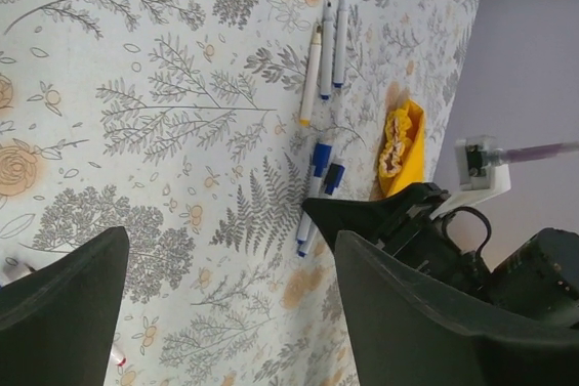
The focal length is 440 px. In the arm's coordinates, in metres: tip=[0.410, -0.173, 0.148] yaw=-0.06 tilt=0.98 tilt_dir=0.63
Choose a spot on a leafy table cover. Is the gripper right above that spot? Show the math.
Leafy table cover: pixel (121, 38)
Going straight down, the gripper lands at: (39, 163)
Offset right in the image ~ 0.056 m
Offset up in the image ~ 0.063 m
Image right, in the arm's axes = (cos(yaw), sin(yaw)) = (cos(-0.06), sin(-0.06)) = (0.998, -0.060)
Image up, in the arm's axes = (-sin(yaw), cos(yaw)) = (0.060, 0.998)
Move = offset right * image right + offset up * image up = 0.056 * (0.998, -0.060) + 0.063 * (0.060, 0.998) = (0.060, 0.060) m
New position = tip + move = (0.410, -0.173) + (0.060, 0.060) = (0.470, -0.113) m
Length of the move = sqrt(0.060**2 + 0.060**2) = 0.085 m
Lined up (within 0.02 m)? 0.085 >= 0.02, so no
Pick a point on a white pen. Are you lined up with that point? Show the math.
White pen: pixel (305, 116)
Going straight down, the gripper lands at: (39, 163)
Offset right in the image ~ 0.244 m
Offset up in the image ~ -0.004 m
Image right, in the arm's axes = (cos(yaw), sin(yaw)) = (cos(-0.06), sin(-0.06)) = (0.998, -0.060)
Image up, in the arm's axes = (-sin(yaw), cos(yaw)) = (0.060, 0.998)
Move = offset right * image right + offset up * image up = 0.244 * (0.998, -0.060) + (-0.004) * (0.060, 0.998) = (0.243, -0.019) m
New position = tip + move = (0.410, -0.173) + (0.243, -0.019) = (0.653, -0.192) m
Length of the move = sqrt(0.243**2 + (-0.019)**2) = 0.244 m
Lined up (within 0.02 m)? 0.244 >= 0.02, so no
